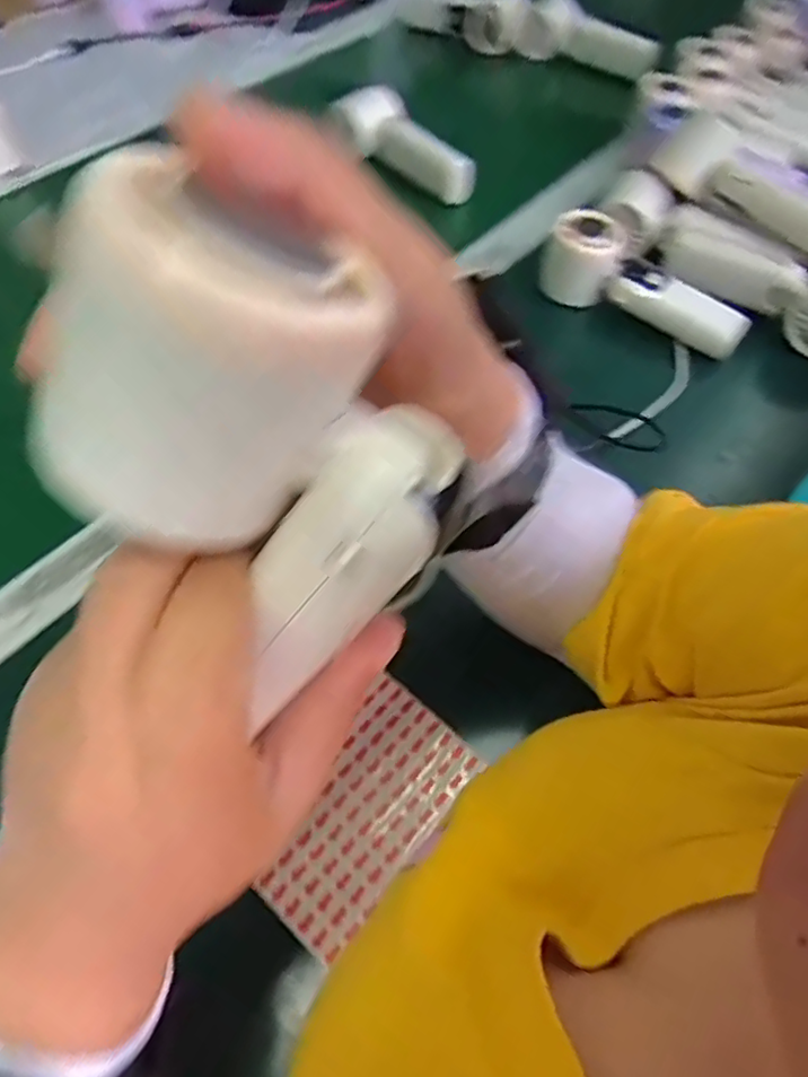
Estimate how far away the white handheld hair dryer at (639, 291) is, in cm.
53.9
